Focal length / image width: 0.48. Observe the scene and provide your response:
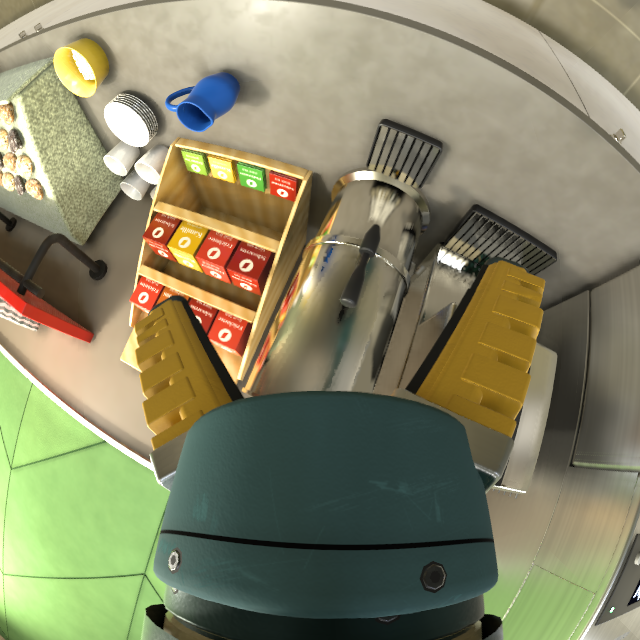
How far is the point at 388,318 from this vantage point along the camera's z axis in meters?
0.440

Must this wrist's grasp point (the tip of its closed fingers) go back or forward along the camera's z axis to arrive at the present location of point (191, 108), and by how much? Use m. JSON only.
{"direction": "forward", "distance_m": 0.266}

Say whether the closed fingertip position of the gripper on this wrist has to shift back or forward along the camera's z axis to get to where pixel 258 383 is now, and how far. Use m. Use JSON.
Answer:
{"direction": "forward", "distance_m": 0.283}

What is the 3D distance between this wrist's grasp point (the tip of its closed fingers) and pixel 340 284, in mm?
304

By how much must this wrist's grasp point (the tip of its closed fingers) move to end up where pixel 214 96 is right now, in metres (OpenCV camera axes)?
(-0.161, -0.326, 0.237)

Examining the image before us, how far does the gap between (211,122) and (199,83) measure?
7.9cm

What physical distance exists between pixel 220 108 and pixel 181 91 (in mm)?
94

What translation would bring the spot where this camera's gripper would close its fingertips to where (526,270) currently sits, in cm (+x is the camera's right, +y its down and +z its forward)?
(6.7, -1.2, -2.9)

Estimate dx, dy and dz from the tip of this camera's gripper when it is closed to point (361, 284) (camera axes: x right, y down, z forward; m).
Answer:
(0.044, -0.037, 0.245)

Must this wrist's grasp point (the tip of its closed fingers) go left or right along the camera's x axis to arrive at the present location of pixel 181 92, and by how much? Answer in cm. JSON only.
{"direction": "left", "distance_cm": 23.3}

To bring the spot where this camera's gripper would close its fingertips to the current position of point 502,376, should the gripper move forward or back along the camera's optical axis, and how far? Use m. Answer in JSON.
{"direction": "back", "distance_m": 0.058}

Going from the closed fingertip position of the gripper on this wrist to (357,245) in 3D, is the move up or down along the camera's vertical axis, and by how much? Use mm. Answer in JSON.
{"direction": "up", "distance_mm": 102}

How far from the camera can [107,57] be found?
343 mm

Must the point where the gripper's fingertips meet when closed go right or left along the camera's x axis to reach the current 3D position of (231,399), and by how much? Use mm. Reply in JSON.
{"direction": "left", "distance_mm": 27}

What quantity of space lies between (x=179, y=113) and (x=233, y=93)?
89mm

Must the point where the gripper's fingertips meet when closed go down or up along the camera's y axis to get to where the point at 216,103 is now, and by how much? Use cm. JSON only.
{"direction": "up", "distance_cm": 31.7}

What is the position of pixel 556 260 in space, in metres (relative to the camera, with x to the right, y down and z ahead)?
(0.440, -0.111, 0.449)

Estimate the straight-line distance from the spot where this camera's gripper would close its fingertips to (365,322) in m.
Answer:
0.299

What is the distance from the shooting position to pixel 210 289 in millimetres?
735

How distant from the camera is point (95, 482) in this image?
60.3 cm
